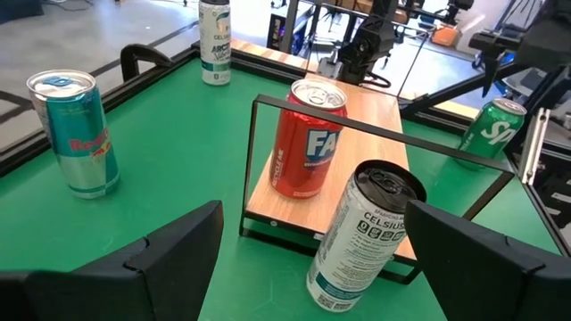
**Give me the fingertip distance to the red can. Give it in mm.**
162mm

